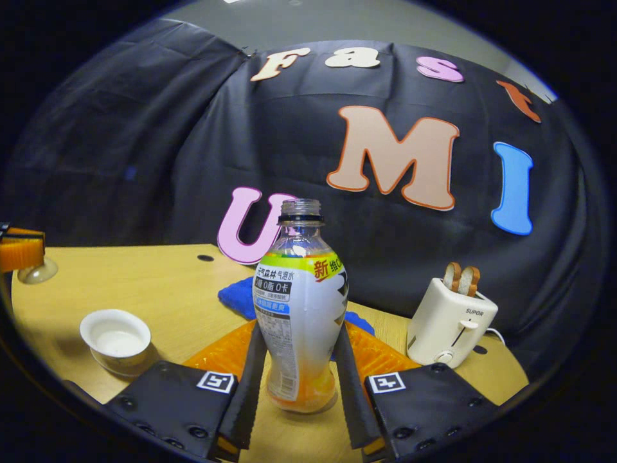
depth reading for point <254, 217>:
30.0 inches
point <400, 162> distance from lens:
20.0 inches
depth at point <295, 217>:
4.8 inches
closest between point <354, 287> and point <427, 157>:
point <427, 157>
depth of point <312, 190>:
25.8 inches
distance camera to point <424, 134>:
18.5 inches
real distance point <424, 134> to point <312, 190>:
16.5 inches
